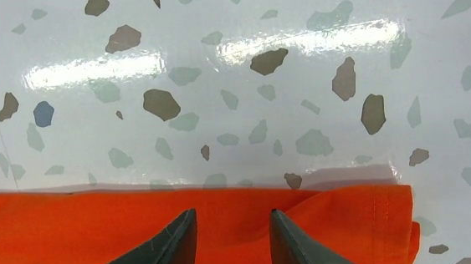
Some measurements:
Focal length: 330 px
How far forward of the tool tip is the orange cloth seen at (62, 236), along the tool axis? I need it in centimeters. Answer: 1.8
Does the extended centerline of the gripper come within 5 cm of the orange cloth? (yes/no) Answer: no
